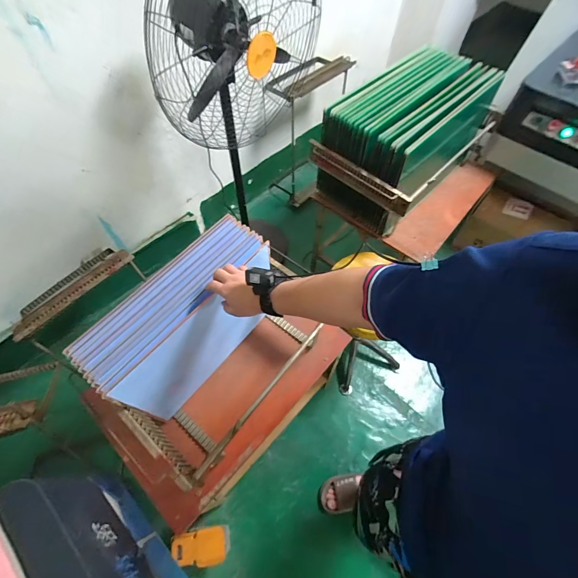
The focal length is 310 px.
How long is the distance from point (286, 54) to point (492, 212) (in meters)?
1.183

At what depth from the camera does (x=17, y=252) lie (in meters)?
1.094

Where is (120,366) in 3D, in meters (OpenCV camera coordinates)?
(-0.317, 0.145, 0.580)

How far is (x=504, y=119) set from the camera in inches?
44.19

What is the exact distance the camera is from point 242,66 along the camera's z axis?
0.803 metres

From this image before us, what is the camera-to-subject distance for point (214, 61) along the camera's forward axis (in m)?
0.843

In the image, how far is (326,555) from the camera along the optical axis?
1.130 metres

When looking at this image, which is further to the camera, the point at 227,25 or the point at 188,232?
the point at 188,232

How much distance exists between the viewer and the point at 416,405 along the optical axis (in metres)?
1.356

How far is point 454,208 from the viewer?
1.186 m

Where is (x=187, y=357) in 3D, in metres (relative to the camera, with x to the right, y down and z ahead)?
(-0.255, 0.173, 0.777)

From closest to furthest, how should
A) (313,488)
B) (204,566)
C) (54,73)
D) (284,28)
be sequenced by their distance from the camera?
(284,28) < (54,73) < (204,566) < (313,488)

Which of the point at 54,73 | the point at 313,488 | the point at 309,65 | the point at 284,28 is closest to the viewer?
the point at 284,28

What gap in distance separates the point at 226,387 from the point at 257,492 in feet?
1.811

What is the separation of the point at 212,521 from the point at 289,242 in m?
1.360

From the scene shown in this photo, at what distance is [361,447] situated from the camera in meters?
1.257

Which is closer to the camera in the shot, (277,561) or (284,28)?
(284,28)

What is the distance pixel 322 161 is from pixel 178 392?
2.837 ft

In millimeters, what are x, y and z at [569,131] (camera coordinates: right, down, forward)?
(961, -538, 1056)

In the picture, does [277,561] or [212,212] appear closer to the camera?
[277,561]

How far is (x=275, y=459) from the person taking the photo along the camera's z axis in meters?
1.247

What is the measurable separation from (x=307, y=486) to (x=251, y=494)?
0.717 ft

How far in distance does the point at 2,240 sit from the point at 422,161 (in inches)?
61.30
